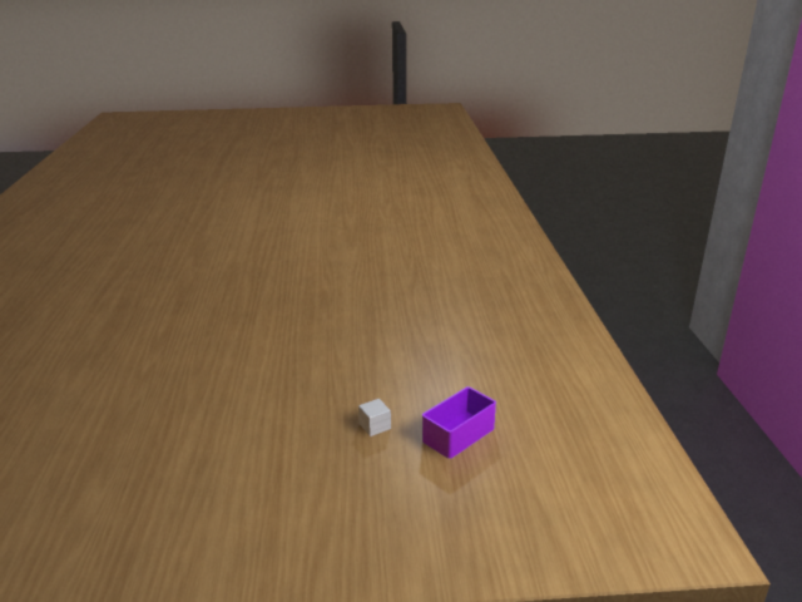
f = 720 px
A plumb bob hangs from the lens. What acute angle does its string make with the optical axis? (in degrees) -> 62
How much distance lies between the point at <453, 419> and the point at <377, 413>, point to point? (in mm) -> 97
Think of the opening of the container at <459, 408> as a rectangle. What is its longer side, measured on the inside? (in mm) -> 79
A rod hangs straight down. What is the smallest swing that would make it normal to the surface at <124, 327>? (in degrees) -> 0
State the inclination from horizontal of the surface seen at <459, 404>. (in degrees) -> 90
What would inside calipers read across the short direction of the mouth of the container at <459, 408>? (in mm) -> 43
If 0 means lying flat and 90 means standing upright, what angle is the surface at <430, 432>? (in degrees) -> 90
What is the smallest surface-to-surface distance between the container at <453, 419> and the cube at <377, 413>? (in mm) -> 44
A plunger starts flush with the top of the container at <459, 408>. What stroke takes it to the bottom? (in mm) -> 37
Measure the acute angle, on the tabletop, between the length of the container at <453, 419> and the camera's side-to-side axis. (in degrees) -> 44
